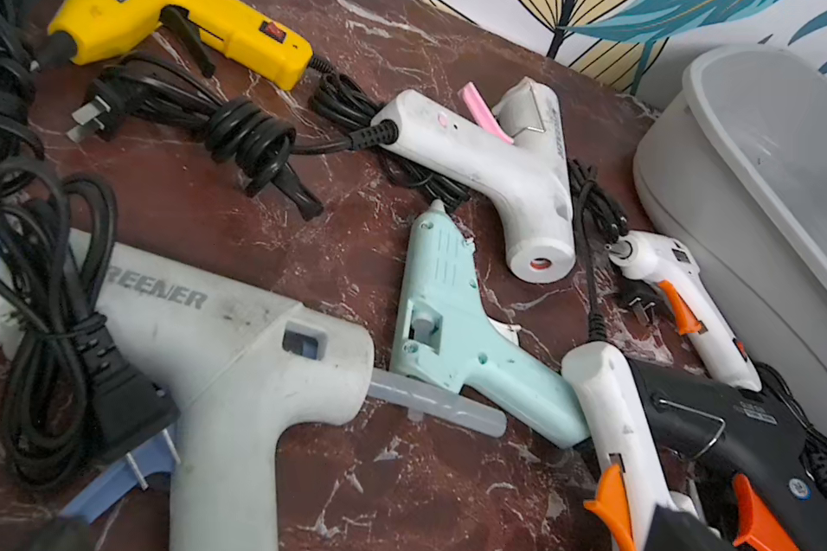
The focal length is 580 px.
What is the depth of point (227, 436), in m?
0.204
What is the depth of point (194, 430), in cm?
20.3
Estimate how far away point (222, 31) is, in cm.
33.1
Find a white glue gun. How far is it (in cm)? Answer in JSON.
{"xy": [649, 255], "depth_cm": 37.2}
